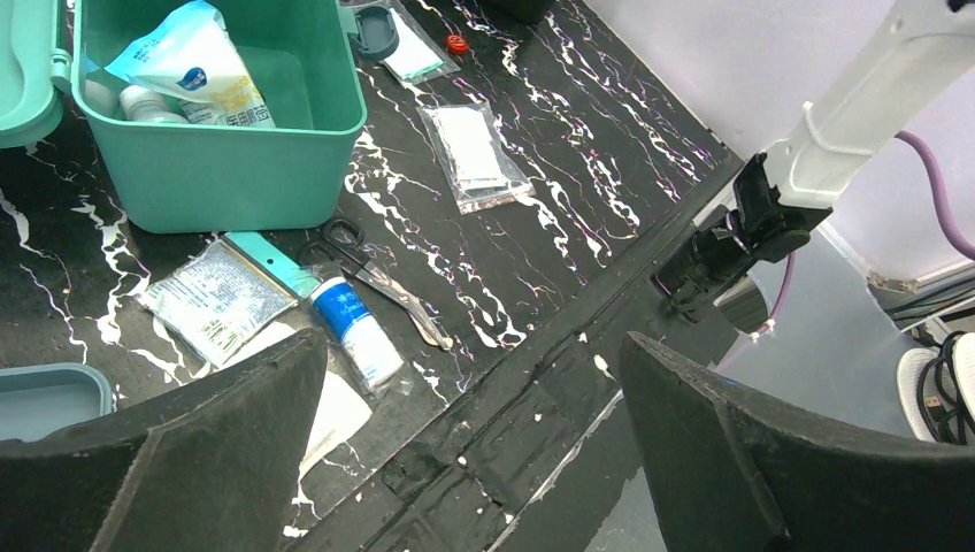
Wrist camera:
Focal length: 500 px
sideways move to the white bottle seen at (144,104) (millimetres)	left: 238
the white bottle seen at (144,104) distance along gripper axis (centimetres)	24.1
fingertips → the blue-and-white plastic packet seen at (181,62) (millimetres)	317
